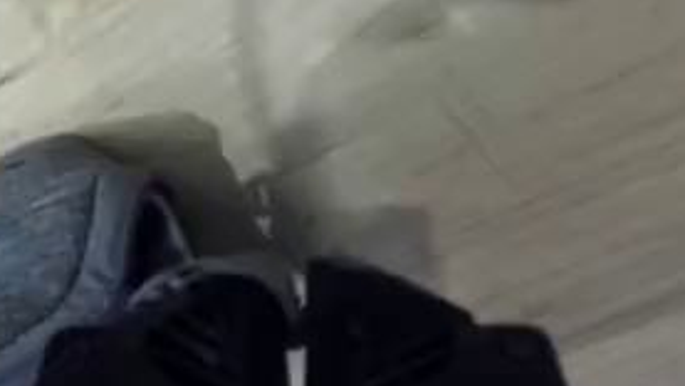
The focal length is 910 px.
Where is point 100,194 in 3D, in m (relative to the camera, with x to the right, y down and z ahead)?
(-0.061, 0.000, 0.225)

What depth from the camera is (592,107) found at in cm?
21.7

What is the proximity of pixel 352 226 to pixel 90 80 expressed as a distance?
82 millimetres

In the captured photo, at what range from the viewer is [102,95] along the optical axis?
245 millimetres

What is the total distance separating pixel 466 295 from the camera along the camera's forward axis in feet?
0.78

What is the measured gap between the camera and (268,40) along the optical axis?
0.755 ft

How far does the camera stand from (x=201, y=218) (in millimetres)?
250

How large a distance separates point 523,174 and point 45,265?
120 mm

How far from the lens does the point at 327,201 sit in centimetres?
24.0

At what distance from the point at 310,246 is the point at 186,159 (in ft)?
0.14

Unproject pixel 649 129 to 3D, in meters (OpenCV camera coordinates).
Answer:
(0.071, -0.015, 0.216)

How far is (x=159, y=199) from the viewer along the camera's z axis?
234mm

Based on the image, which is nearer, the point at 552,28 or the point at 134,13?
the point at 552,28

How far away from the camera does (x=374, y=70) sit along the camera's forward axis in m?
0.23

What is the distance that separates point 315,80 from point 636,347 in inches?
4.17

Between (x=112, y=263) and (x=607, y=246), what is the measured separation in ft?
0.40

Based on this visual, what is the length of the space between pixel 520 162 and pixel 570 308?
40 mm

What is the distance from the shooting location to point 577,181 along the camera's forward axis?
0.22 metres

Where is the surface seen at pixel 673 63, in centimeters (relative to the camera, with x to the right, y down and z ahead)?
(7.5, -2.9, 21.0)
